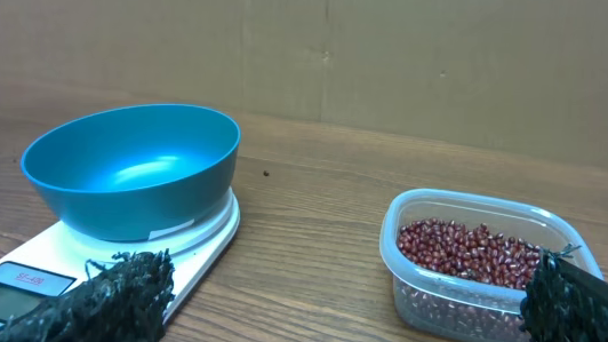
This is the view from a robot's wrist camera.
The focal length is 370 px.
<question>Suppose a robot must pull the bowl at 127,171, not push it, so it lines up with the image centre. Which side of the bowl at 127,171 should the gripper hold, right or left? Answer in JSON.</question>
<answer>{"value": "right"}</answer>
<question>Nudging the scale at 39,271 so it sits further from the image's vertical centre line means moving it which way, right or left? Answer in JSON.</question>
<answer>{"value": "left"}</answer>
